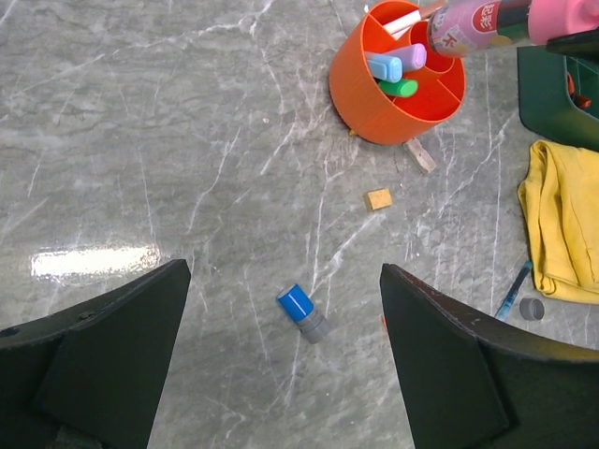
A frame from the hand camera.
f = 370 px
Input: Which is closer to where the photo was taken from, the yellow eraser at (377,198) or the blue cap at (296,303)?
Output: Looks like the blue cap.
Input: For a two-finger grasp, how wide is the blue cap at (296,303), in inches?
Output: Roughly 1.0 inches.
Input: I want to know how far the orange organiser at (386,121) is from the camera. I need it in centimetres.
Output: Maybe 41.0 centimetres.
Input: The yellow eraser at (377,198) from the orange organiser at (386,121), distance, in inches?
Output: Somewhere around 3.7 inches.
